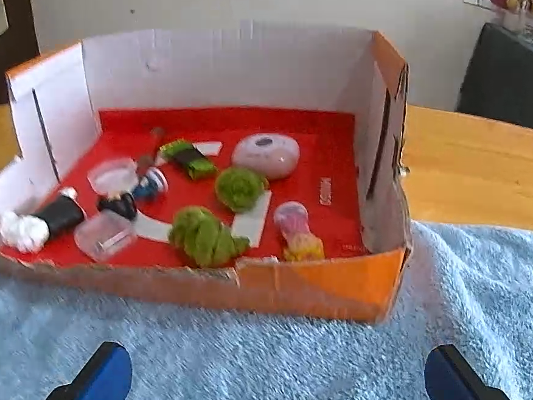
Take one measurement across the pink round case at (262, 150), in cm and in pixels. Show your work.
True span ≈ 4.8 cm
Opposite edges: (239, 141), (296, 165)
Span in the image = √((296 - 239)² + (165 - 141)²) = 62 px
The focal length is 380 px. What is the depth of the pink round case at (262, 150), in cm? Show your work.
Depth = focal length · true span / span in the image = 380 · 4.8 / 62 = 29.4 cm
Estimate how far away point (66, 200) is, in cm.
23.1
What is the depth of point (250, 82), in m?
0.334
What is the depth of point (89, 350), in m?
0.174
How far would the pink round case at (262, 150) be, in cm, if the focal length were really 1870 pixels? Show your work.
Depth = focal length · true span / span in the image = 1870 · 4.8 / 62 = 144.8 cm
